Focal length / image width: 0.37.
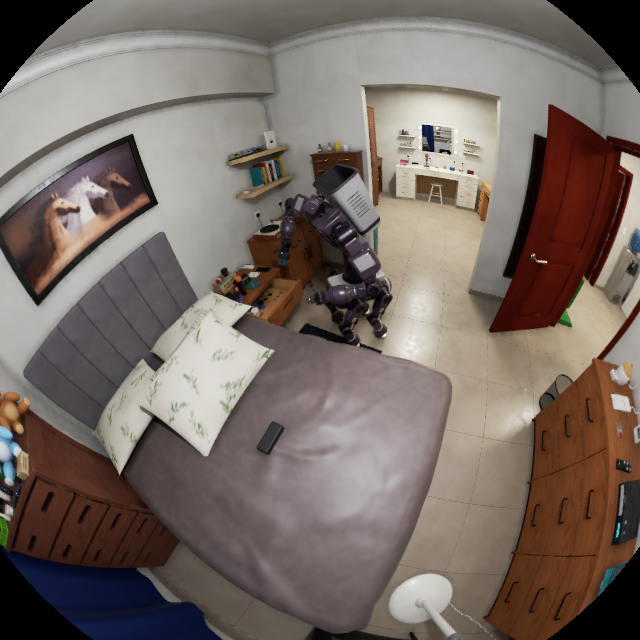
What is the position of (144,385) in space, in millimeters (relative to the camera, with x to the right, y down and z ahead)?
(-1027, 383, 1080)

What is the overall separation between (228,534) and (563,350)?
3160mm

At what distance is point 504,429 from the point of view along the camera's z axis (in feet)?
4.153

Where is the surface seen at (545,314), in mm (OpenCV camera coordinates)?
(2336, -57, 1656)

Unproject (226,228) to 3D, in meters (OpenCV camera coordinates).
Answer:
(-0.852, -0.834, 1.930)

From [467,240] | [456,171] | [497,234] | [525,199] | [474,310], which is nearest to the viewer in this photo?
[525,199]

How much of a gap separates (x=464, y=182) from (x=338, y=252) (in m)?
3.592

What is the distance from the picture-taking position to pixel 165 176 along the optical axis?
1.219 meters

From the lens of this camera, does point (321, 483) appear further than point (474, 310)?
No

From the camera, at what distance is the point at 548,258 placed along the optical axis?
4.047 ft

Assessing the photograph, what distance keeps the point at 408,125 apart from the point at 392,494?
6.084 meters

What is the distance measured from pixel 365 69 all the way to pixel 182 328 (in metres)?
2.532

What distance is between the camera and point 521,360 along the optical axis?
5.315ft

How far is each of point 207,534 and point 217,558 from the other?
4.72 inches

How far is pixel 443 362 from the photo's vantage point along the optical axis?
70.49 inches

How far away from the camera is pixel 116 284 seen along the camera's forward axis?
1.065 meters

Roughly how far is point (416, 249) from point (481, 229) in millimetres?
1789

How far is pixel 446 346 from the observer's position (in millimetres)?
1896

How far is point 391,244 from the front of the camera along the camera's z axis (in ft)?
10.609

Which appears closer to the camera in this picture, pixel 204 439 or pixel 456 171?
pixel 204 439

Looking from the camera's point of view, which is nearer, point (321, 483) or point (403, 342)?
point (321, 483)

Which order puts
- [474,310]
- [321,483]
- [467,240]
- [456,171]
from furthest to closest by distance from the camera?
[456,171], [467,240], [474,310], [321,483]

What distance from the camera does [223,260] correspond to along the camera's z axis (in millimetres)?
2009
